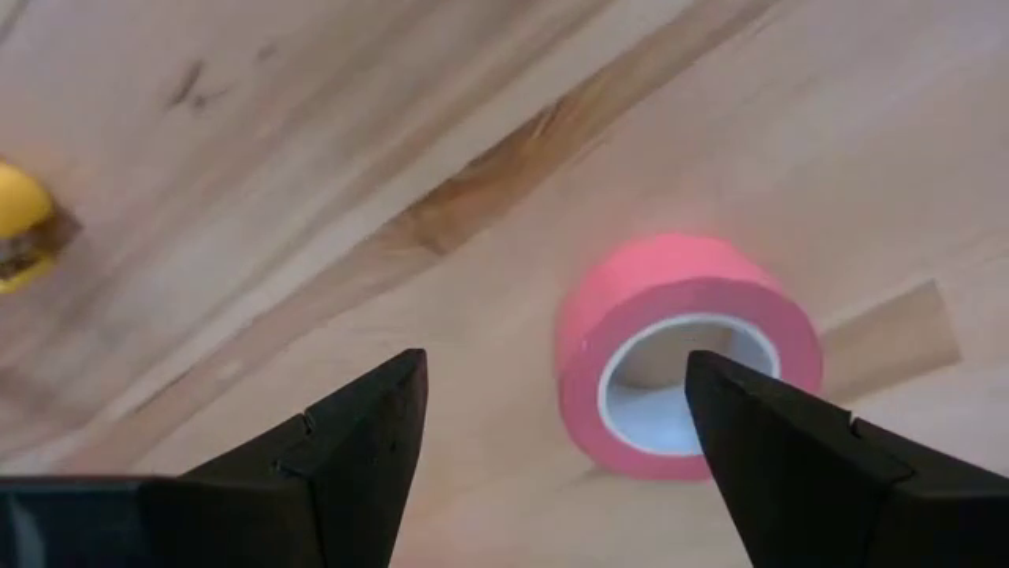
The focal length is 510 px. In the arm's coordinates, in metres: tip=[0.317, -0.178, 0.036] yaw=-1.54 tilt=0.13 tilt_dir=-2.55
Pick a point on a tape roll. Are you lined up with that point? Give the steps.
Tape roll: at (673, 298)
Spot straight below the gripper: (535, 304)
Offset right in the picture ≈ 0.026 m
Offset up in the picture ≈ 0.014 m
Picture right, in the arm's axes = (cos(yaw), sin(yaw)) = (cos(-1.54), sin(-1.54)) = (0.031, -1.000)
Picture up, in the arm's axes = (-sin(yaw), cos(yaw)) = (1.000, 0.031)
Move = offset right · picture right + offset up · picture up = 0.026 · (0.031, -1.000) + 0.014 · (1.000, 0.031) = (0.015, -0.026) m
New position = tip + move = (0.317, -0.178) + (0.015, -0.026) = (0.332, -0.204) m
Distance to move = √(0.015² + (-0.026)²) = 0.030 m
Lined up (within 0.02 m)? 0.030 ≥ 0.02, so no
